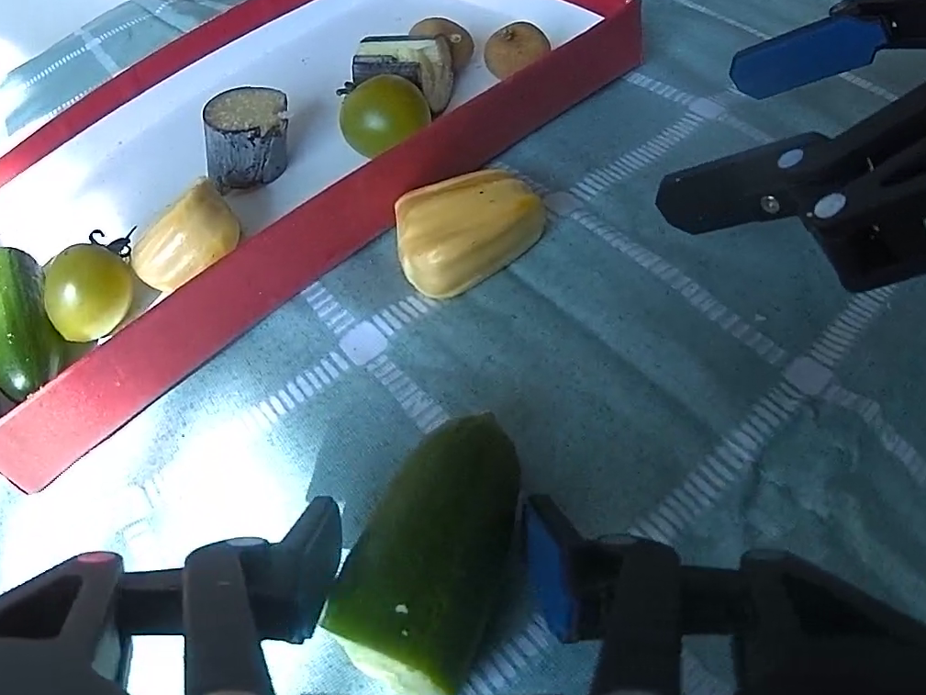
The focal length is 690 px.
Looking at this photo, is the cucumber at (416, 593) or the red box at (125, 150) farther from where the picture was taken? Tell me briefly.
That's the red box.
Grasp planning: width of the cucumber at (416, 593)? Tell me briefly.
Looks like 32 mm.
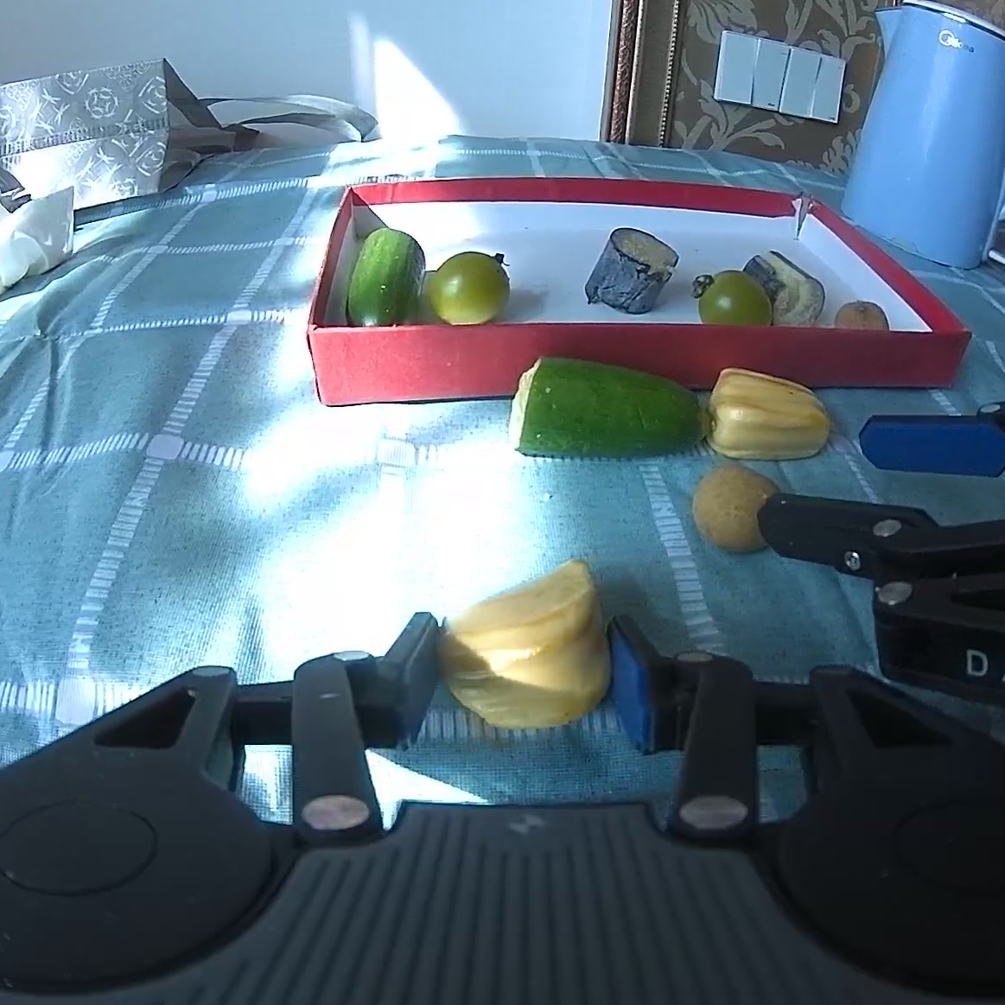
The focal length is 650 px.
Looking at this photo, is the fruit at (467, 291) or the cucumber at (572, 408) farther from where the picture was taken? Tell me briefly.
That's the fruit.
